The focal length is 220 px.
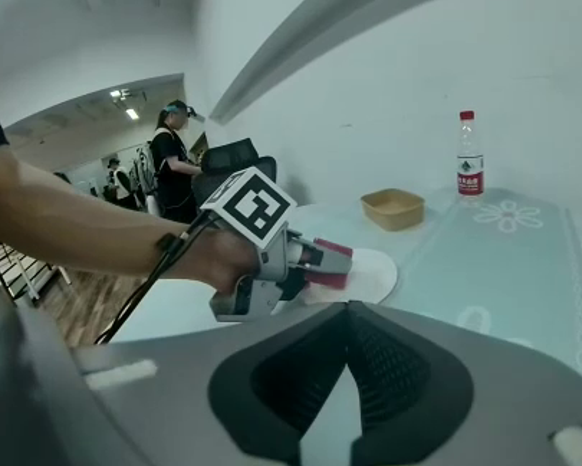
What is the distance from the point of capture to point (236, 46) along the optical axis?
3.928 ft

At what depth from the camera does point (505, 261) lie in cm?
23.1

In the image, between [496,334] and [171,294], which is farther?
[171,294]

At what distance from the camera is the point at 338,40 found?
688 millimetres

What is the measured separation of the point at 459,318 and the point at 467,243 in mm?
174

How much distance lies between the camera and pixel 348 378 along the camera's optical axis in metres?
0.204

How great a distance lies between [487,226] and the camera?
1.039 feet

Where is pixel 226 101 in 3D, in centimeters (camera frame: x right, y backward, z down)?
(-71.1, -198.7, -128.1)

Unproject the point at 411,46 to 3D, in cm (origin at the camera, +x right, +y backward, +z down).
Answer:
(34.6, -45.5, -58.4)

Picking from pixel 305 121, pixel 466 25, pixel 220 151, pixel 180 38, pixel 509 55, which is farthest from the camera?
pixel 180 38

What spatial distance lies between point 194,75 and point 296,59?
236.8cm

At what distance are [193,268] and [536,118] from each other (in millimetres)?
740

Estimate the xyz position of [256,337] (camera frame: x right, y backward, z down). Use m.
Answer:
(-0.014, -0.084, 0.040)

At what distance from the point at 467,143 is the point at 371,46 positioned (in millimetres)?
550

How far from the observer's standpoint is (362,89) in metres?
0.702

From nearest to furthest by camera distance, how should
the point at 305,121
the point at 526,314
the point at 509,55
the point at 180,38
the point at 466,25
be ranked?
the point at 526,314, the point at 509,55, the point at 466,25, the point at 305,121, the point at 180,38

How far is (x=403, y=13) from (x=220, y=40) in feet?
5.404

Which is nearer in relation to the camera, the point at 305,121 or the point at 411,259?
the point at 411,259

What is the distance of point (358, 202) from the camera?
2.162 ft

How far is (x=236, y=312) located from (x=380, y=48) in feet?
2.847

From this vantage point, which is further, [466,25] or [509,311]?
[466,25]

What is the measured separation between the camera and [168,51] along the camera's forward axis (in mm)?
2240

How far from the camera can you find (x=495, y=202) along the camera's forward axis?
375mm
